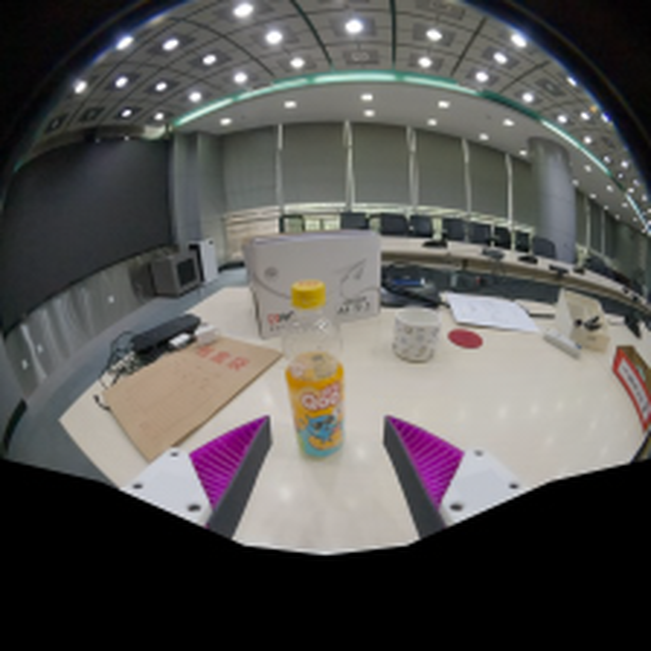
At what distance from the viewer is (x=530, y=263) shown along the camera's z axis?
160.3cm

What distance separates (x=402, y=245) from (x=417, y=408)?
74.81 inches

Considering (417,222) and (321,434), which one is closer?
(321,434)

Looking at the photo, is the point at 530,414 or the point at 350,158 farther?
the point at 350,158

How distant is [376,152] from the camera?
4231 millimetres

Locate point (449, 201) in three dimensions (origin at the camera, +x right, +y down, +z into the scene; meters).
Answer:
(2.708, -2.699, 4.639)

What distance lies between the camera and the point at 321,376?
0.239 meters

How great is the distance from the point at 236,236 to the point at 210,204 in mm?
989

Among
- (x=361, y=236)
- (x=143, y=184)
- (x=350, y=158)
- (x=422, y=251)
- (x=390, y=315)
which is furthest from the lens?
(x=350, y=158)

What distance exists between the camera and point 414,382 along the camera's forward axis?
41.9cm

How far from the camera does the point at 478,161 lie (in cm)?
412.1

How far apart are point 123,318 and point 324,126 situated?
5014 millimetres

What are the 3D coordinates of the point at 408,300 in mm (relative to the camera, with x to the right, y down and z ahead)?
(246, -71, 731)

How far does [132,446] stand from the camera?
27.0 cm

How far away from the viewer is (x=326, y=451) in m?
0.280

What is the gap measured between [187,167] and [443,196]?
204.42 inches

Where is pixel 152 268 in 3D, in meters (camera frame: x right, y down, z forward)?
(-2.693, -0.868, 3.201)

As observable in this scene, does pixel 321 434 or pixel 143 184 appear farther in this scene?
pixel 143 184

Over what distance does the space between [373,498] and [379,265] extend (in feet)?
1.699

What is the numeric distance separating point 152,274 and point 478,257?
4.249 meters

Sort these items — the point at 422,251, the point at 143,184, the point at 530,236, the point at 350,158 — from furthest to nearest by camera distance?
the point at 530,236 > the point at 350,158 > the point at 143,184 > the point at 422,251

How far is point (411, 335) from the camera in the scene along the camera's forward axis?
453 mm

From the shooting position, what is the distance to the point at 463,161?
417.2 centimetres
